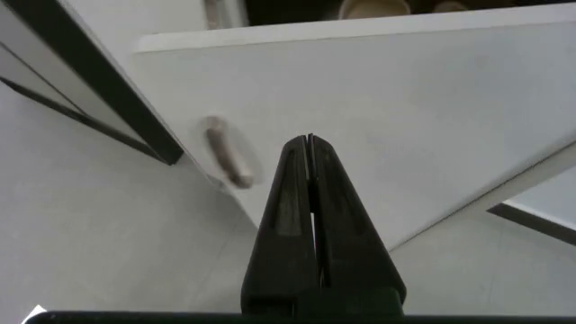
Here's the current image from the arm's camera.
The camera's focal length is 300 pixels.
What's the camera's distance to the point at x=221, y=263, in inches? About 36.9 inches.
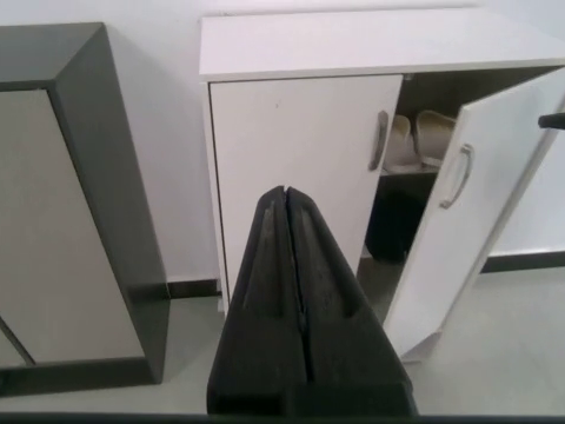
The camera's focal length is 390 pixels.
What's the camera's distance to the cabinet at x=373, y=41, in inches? About 24.7 inches.
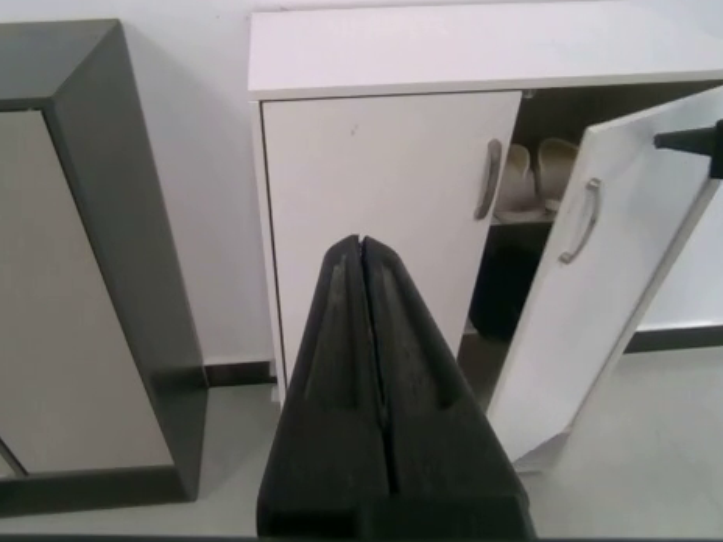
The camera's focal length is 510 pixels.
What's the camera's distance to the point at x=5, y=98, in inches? About 18.3 inches.
